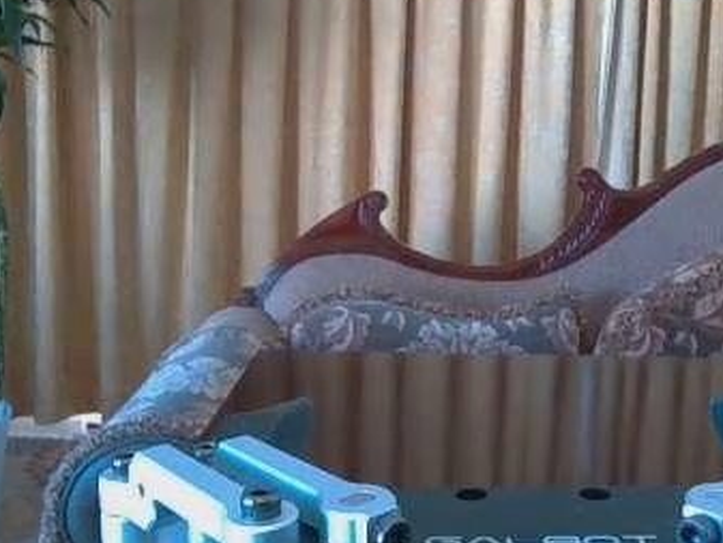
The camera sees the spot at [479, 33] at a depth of 2.61 meters.
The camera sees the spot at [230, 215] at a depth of 2.79 meters.
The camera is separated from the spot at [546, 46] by 2.59 meters.
